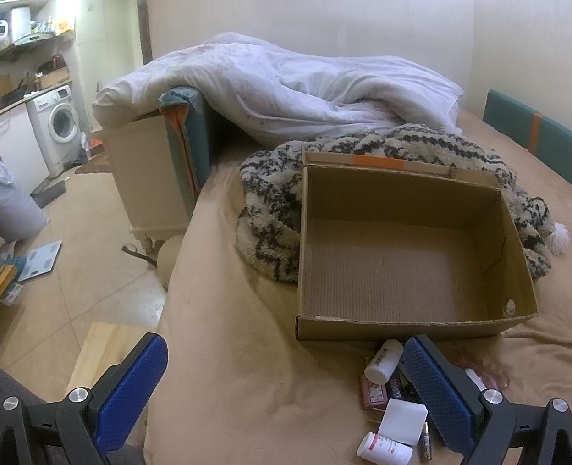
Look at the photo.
- Say whether the tiled floor @ (74,261) sits closer to the lens than the wooden board @ (106,353) does.
- No.
- Say whether the spot at pixel (463,78) sits closer to the lens than the spot at pixel (275,400) does.
- No.
- Say whether the spot at pixel (468,371) sits closer to the lens than the spot at pixel (217,309) does.
- Yes.
- Say whether the spot at pixel (321,281) sits closer to the lens than the spot at pixel (277,412) does.
- No.
- What depth would a depth sensor at the camera report for the spot at pixel (295,21)?
- 134.1cm.
